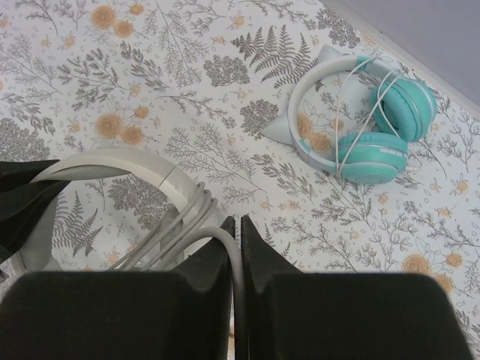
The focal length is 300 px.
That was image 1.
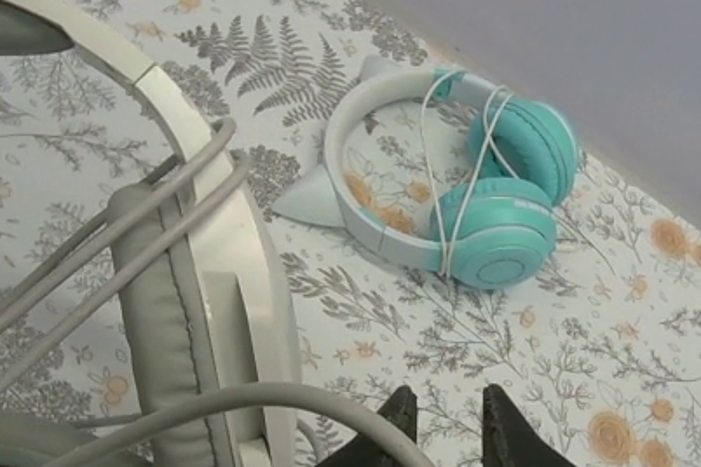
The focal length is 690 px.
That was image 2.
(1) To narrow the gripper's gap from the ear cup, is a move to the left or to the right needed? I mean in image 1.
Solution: right
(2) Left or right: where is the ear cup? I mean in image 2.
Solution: left
